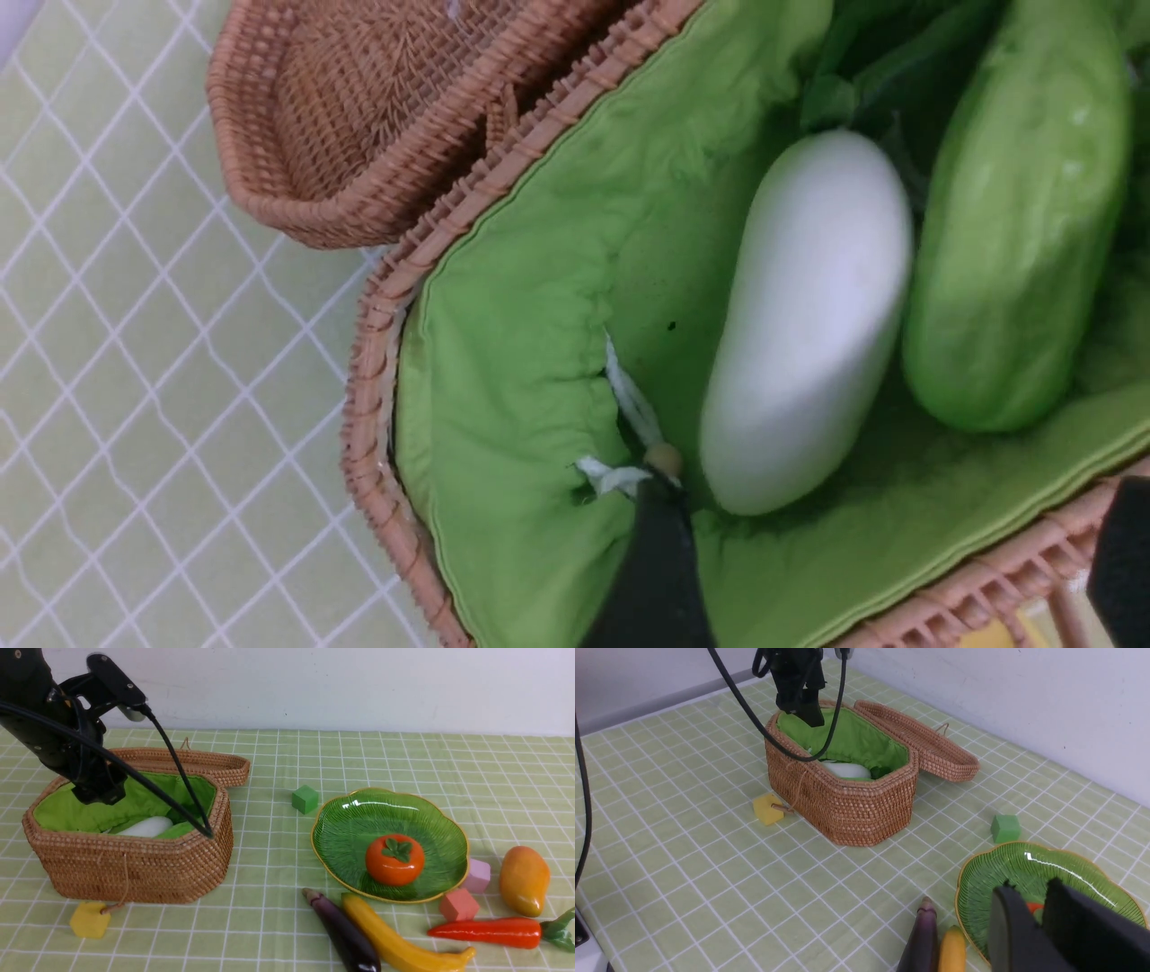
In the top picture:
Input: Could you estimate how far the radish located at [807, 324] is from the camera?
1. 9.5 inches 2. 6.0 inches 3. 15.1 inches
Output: 1
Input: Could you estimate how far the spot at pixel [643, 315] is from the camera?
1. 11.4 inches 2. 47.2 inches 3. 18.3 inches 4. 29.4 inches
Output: 1
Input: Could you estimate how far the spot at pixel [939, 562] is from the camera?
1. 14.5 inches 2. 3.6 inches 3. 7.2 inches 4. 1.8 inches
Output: 3
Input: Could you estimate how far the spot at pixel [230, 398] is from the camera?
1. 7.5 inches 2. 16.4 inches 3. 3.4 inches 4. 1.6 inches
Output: 2
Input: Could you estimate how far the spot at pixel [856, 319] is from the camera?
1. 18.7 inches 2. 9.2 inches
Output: 2
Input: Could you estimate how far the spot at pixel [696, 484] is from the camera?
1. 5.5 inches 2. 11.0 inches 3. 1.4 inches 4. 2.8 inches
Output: 2
